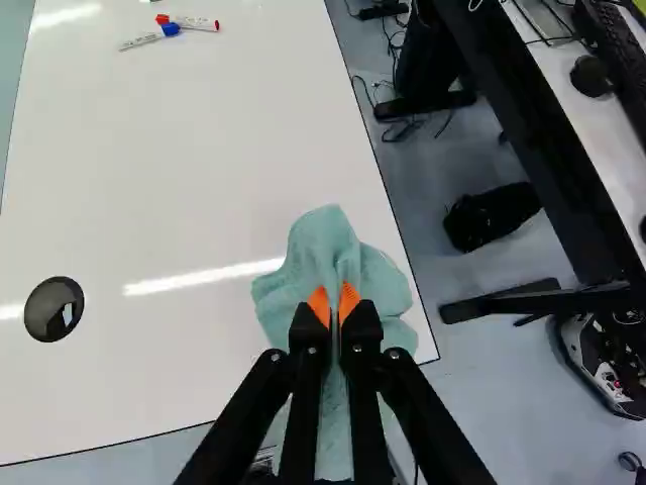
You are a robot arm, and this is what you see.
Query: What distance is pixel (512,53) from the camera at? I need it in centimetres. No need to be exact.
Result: 52
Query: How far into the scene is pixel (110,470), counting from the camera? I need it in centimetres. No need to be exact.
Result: 84
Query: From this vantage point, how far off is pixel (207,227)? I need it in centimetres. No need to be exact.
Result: 36
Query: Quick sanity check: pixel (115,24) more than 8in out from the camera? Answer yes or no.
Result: Yes
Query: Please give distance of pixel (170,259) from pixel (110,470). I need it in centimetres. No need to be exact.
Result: 110
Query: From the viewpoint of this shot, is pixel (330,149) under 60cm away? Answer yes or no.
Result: Yes
